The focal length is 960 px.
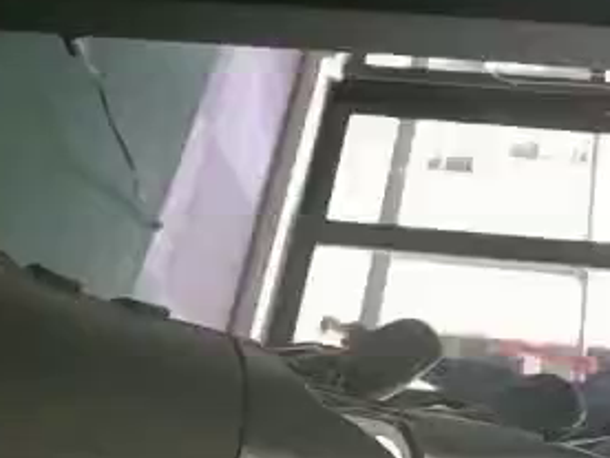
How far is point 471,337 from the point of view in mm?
2895

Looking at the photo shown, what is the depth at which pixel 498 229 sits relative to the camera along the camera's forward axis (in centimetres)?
297.8

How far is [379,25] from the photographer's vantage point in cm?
46.6

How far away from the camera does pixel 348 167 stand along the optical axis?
3231 mm

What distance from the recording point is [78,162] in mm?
709

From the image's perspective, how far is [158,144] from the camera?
838mm
